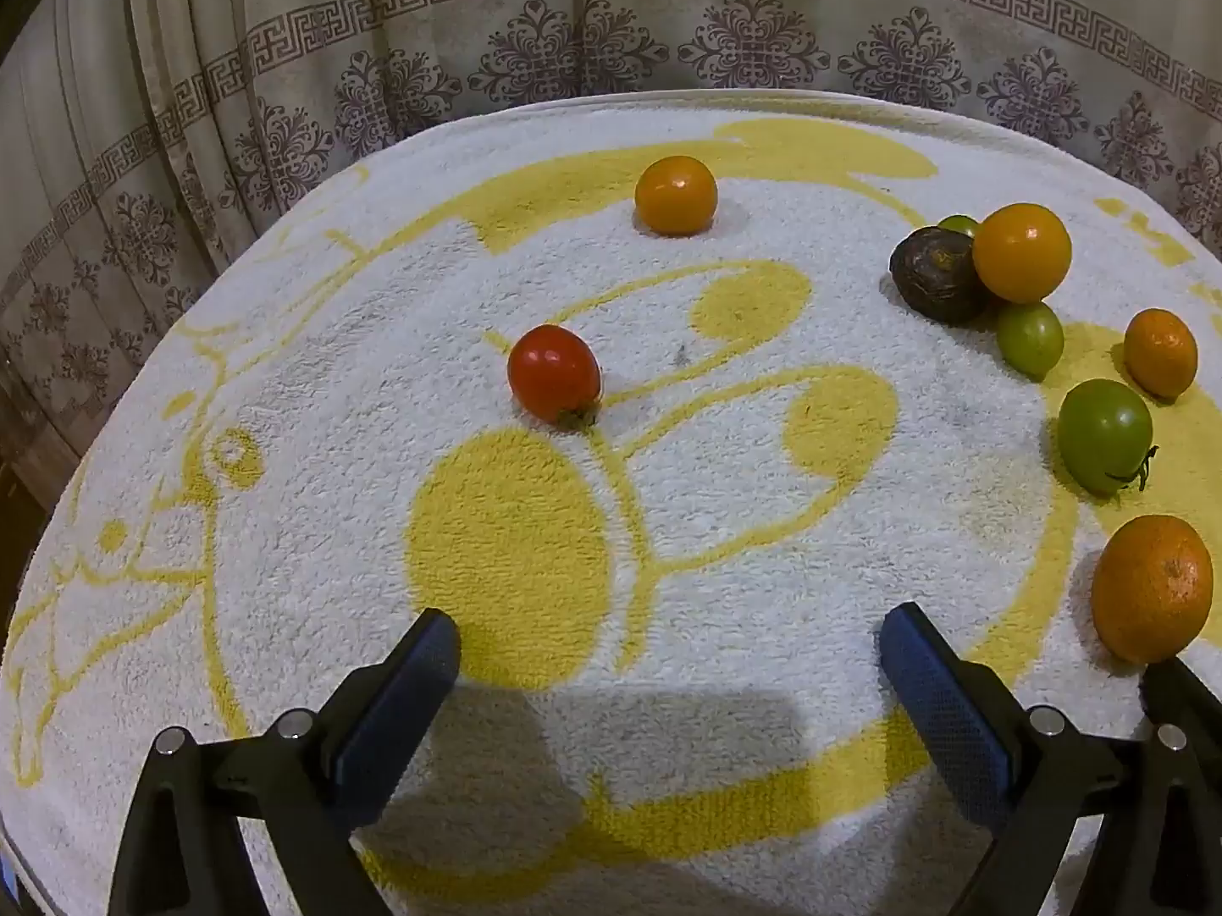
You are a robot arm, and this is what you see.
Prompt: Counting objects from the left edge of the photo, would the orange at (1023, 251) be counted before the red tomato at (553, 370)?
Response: no

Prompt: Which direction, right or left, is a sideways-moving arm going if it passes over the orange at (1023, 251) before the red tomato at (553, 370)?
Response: left

